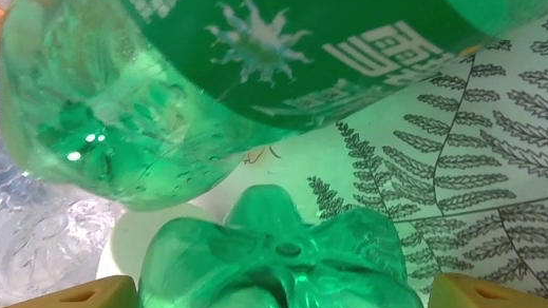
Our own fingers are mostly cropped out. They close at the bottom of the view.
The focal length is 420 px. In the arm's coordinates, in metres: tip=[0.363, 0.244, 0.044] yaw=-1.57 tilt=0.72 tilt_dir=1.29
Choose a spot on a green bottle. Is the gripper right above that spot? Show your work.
Green bottle: pixel (265, 304)
Where the gripper would land: (284, 296)
Gap right in the image ≈ 0.011 m (measured parallel to the ground, though from here the point appears left of the landing spot)
Gap up in the image ≈ 0.013 m
Image right, in the arm's axes = (cos(yaw), sin(yaw)) = (cos(-1.57), sin(-1.57)) = (0.001, -1.000)
Image up, in the arm's axes = (-sin(yaw), cos(yaw)) = (1.000, 0.001)
Move = gap right * image right + gap up * image up = 0.011 * (0.001, -1.000) + 0.013 * (1.000, 0.001) = (0.013, -0.011) m
New position = tip + move = (0.363, 0.244) + (0.013, -0.011) = (0.376, 0.233) m
Distance to move = sqrt(0.013^2 + (-0.011)^2) = 0.017 m
Lined up (within 0.02 m)? 0.017 < 0.02, so yes
